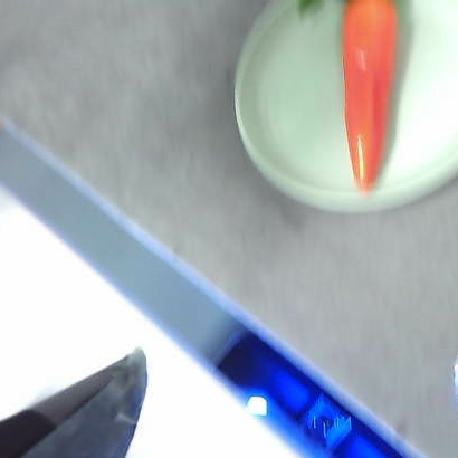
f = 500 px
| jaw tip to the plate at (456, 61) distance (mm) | 307 |
